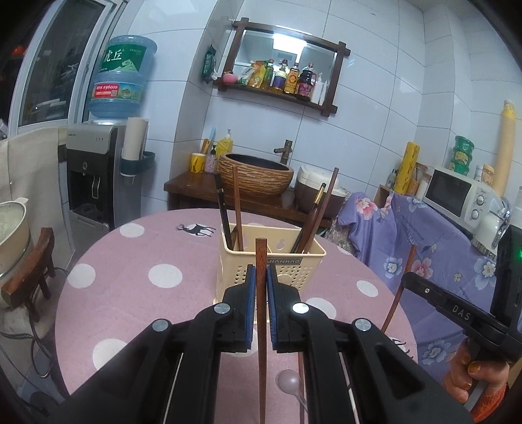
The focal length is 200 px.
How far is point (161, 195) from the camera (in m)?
0.917
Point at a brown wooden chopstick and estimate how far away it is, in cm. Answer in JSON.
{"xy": [330, 189], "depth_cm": 30.1}
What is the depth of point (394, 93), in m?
0.986
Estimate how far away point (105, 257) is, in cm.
32.6
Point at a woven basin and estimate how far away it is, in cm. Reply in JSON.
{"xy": [261, 177], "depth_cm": 84.8}
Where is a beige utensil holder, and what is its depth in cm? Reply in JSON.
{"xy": [294, 268], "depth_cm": 26.2}
